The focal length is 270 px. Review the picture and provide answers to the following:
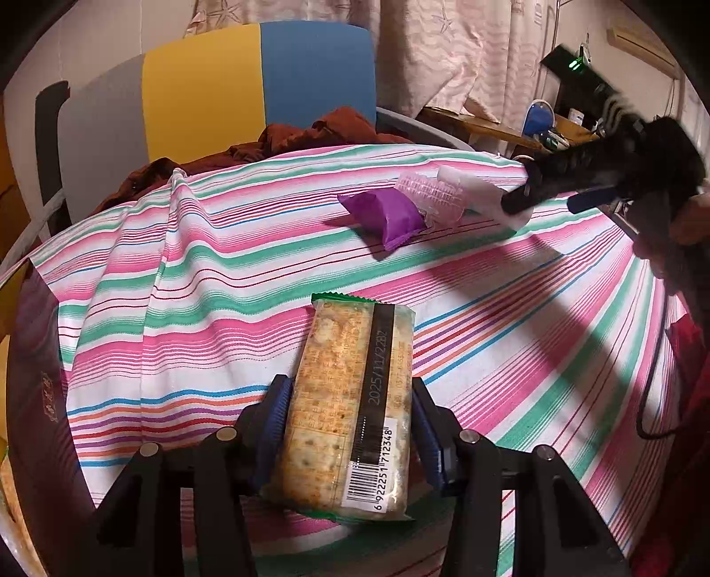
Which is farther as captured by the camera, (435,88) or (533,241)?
(435,88)

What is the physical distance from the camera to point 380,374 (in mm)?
106

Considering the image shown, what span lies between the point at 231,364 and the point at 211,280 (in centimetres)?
5.7

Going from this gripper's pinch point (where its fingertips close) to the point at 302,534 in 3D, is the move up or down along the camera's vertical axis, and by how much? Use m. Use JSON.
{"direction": "down", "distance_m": 0.048}

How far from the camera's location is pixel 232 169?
29.2 cm

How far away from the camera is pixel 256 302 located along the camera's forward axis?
0.151m

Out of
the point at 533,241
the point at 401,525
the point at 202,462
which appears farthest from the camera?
the point at 533,241

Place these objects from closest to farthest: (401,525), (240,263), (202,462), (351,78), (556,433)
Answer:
(202,462)
(401,525)
(556,433)
(240,263)
(351,78)

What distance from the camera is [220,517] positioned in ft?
0.141

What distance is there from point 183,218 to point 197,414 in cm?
16.0

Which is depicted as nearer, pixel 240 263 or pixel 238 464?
pixel 238 464

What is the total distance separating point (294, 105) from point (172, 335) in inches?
32.22

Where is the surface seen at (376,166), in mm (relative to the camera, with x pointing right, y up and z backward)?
(35, 181, -309)

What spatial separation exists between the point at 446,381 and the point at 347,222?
0.496ft

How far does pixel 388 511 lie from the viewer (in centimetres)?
7.0

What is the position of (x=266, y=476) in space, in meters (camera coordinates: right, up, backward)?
(-0.025, -0.050, -0.069)

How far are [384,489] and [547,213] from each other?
40.3 cm

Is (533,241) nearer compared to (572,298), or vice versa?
(572,298)

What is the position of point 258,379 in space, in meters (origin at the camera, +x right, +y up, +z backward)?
(-0.042, -0.032, -0.118)

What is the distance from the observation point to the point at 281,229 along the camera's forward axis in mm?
206

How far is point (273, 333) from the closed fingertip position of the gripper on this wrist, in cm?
4.6

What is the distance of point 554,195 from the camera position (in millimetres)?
119

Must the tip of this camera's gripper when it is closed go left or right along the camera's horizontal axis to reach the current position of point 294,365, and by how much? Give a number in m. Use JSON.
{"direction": "left", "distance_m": 0.026}

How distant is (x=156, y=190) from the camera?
0.261 metres

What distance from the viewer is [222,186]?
257mm

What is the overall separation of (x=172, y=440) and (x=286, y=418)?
57mm

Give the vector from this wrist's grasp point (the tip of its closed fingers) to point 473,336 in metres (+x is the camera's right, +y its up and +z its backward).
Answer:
(0.074, 0.019, -0.018)
